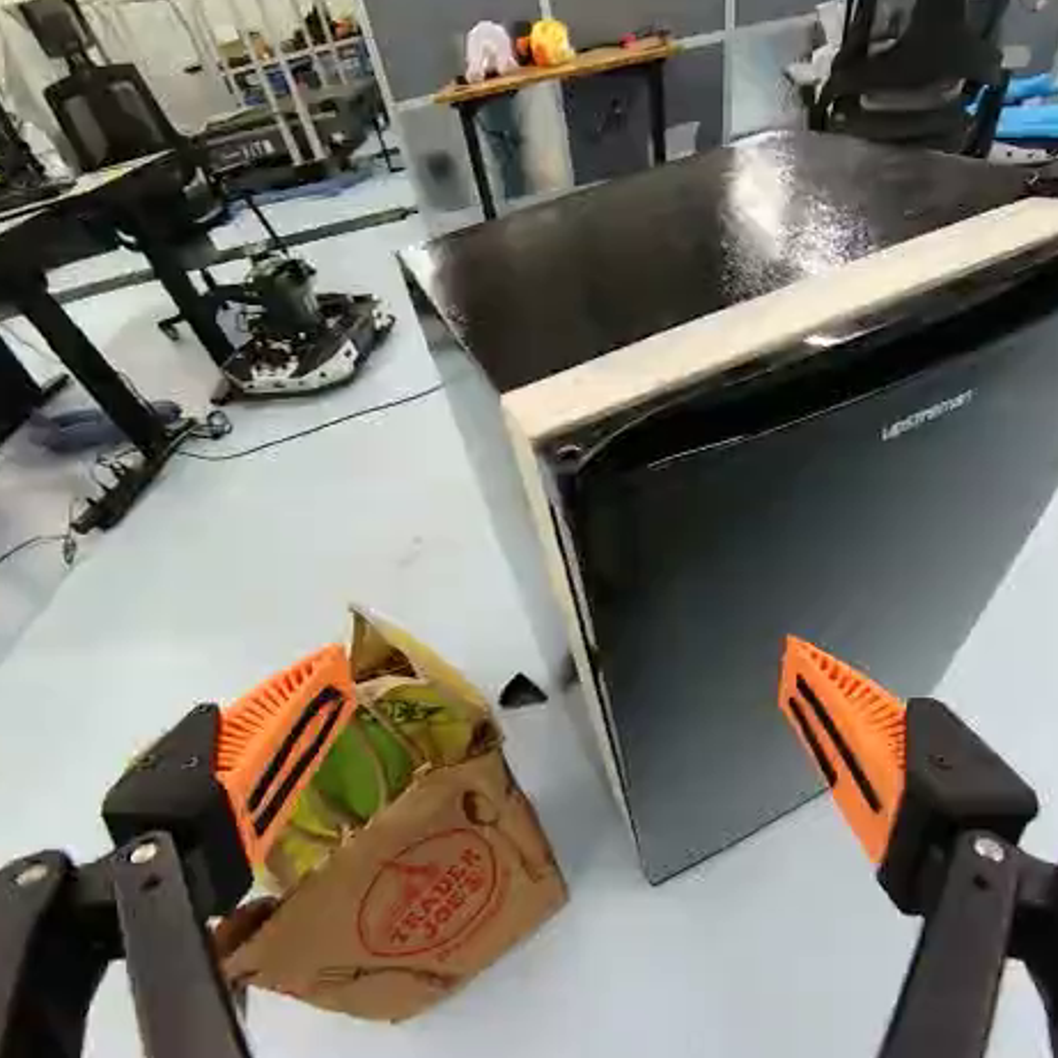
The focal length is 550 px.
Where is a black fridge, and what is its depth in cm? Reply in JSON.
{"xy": [781, 382], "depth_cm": 27.1}
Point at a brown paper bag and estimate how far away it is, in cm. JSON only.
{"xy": [430, 891], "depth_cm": 65.0}
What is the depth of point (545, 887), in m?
0.742
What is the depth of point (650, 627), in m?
0.345
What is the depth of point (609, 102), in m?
2.655
